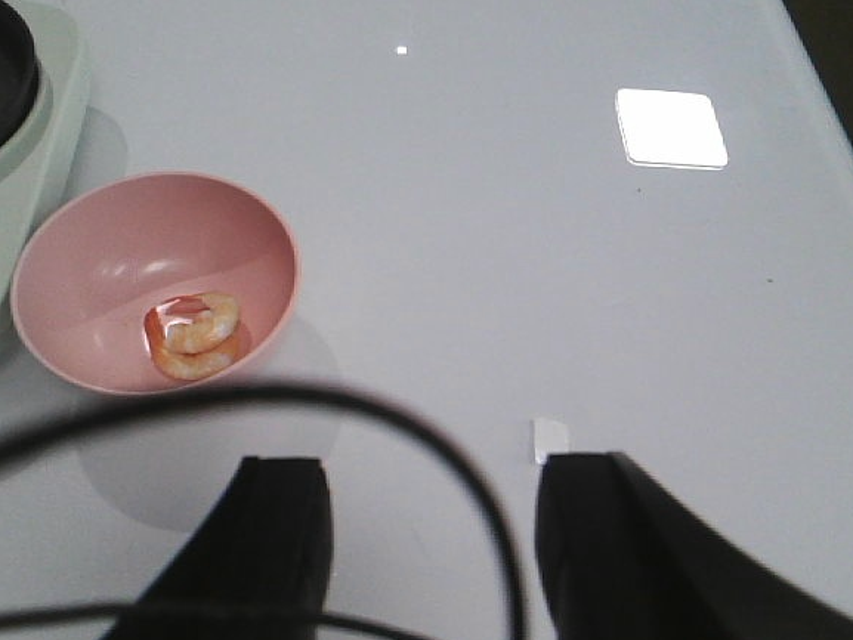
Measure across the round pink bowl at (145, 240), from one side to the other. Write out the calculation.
Actual size ≈ 11.3 cm
Opposite edges: (134, 176), (174, 387)
Size in pixels = sqrt((174 - 134)^2 + (387 - 176)^2) = 215 px
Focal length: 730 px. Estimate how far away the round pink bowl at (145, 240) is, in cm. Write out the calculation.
Depth = focal length * actual size / size in pixels = 730 * 11.3 / 215 = 38.4 cm
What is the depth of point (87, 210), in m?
0.38
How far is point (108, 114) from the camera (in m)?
0.49
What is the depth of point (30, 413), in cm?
37.5
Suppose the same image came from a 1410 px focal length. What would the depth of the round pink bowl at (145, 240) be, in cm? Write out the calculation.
Depth = focal length * actual size / size in pixels = 1410 * 11.3 / 215 = 74.1 cm
